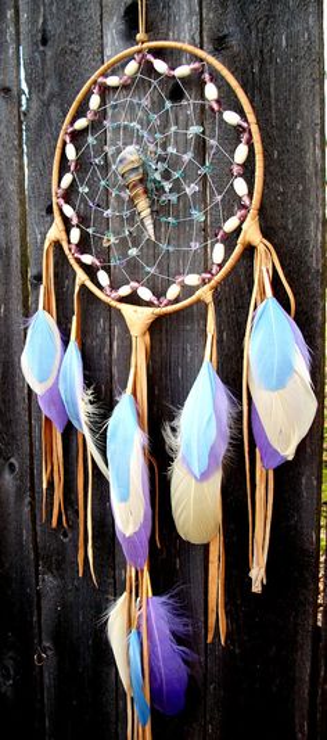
I'm curious how wide the white feather located at (286, 409) is.
[A] 1.1 in
[B] 0.5 in
[C] 1.6 in
[D] 0.8 in
Answer: [C] 1.6 in
With the gripper opened to 15 in, will the wooden hoop located at (250, 222) fit between the fingers?
[A] No
[B] Yes
Answer: [B] Yes
Please tell me how long the tan leather cord located at (219, 538) is.
[A] 10.3 in
[B] 101.5 in
[C] 22.1 in
[D] 47.3 in
Answer: [A] 10.3 in
Not the length, the width: how wide is the blue feather located at (205, 423)?
[A] 0.5 in
[B] 0.8 in
[C] 0.3 in
[D] 1.3 in
Answer: [D] 1.3 in
In this image, is the purple feather located at (168, 654) narrower than 2.1 in?
[A] Yes
[B] No
Answer: [A] Yes
Quick question, how long is the purple feather located at (168, 654)?
[A] 3.6 in
[B] 2.5 in
Answer: [A] 3.6 in
Longest visible extent of the blue feather located at (205, 423)?
[A] 4.5 in
[B] 3.2 in
Answer: [B] 3.2 in
depth of the white feather located at (286, 409)
[A] 74.6 in
[B] 42.1 in
[C] 132.2 in
[D] 23.8 in
Answer: [D] 23.8 in
